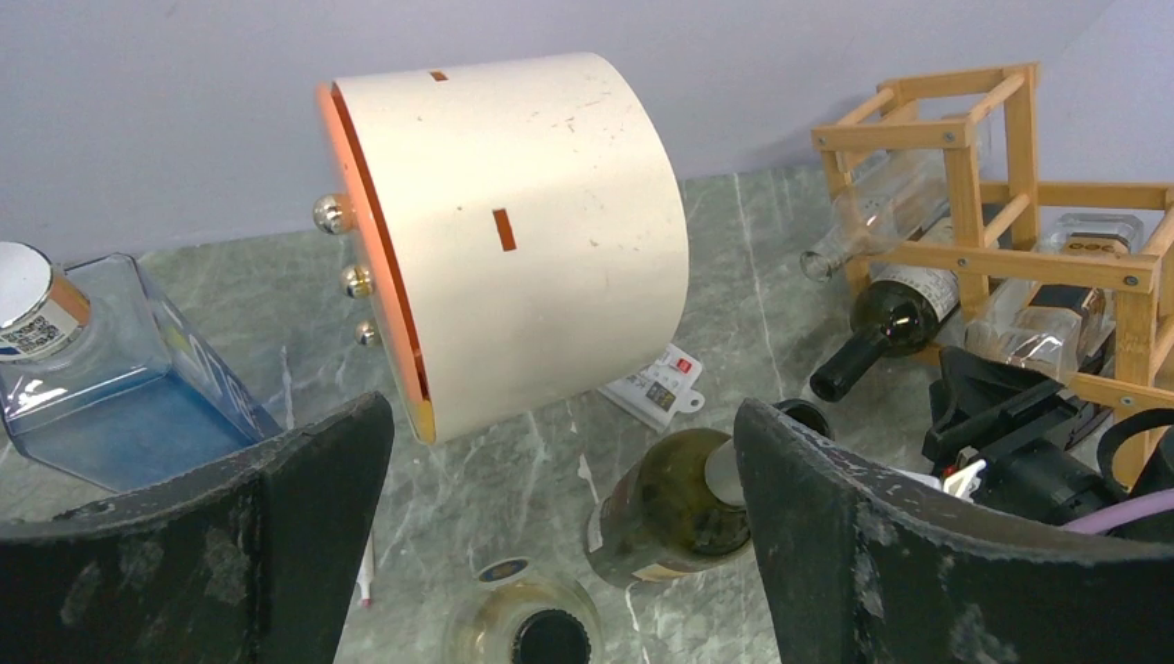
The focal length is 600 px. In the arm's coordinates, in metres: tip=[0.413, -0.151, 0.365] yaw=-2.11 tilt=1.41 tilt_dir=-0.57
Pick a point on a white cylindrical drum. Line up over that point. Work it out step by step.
White cylindrical drum: at (515, 197)
Spot straight below the gripper: (490, 584)
Offset right in the image ≈ -0.013 m, ignoring height (the point only appears right of the landing spot because of the viewpoint)
Offset up in the image ≈ 0.158 m
Image right, in the arm's axes = (cos(yaw), sin(yaw)) = (cos(-2.11), sin(-2.11)) = (-0.513, -0.858)
Image up, in the arm's axes = (-sin(yaw), cos(yaw)) = (0.858, -0.513)
Move = offset right * image right + offset up * image up = -0.013 * (-0.513, -0.858) + 0.158 * (0.858, -0.513) = (0.142, -0.070) m
Target = tip + move = (0.413, -0.151) + (0.142, -0.070) = (0.555, -0.221) m
Length of the move = sqrt(0.142^2 + (-0.070)^2) = 0.158 m
Already lined up (within 0.02 m)? 0.158 >= 0.02, so no
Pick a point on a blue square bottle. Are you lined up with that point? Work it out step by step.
Blue square bottle: at (128, 407)
Spot straight below the gripper: (490, 584)
Offset right in the image ≈ -0.149 m
Offset up in the image ≈ 0.025 m
Image right, in the arm's axes = (cos(yaw), sin(yaw)) = (cos(-2.11), sin(-2.11)) = (-0.513, -0.858)
Image up, in the arm's axes = (-sin(yaw), cos(yaw)) = (0.858, -0.513)
Move = offset right * image right + offset up * image up = -0.149 * (-0.513, -0.858) + 0.025 * (0.858, -0.513) = (0.098, 0.115) m
Target = tip + move = (0.413, -0.151) + (0.098, 0.115) = (0.511, -0.036) m
Length of the move = sqrt(0.098^2 + 0.115^2) = 0.151 m
Lined up (within 0.02 m)? 0.151 >= 0.02, so no
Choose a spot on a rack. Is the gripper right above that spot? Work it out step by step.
Rack: at (1138, 275)
Spot straight below the gripper: (490, 584)
Offset right in the image ≈ 0.400 m
Offset up in the image ≈ 0.173 m
Image right, in the arm's axes = (cos(yaw), sin(yaw)) = (cos(-2.11), sin(-2.11)) = (-0.513, -0.858)
Image up, in the arm's axes = (-sin(yaw), cos(yaw)) = (0.858, -0.513)
Move = offset right * image right + offset up * image up = 0.400 * (-0.513, -0.858) + 0.173 * (0.858, -0.513) = (-0.057, -0.432) m
Target = tip + move = (0.413, -0.151) + (-0.057, -0.432) = (0.356, -0.583) m
Length of the move = sqrt((-0.057)^2 + (-0.432)^2) = 0.436 m
Lined up (within 0.02 m)? 0.436 >= 0.02, so no
